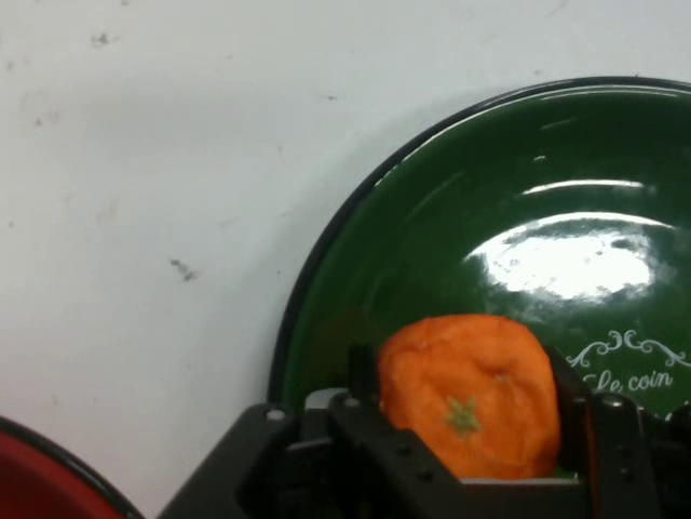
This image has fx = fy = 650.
green plate pixel = (454, 216)
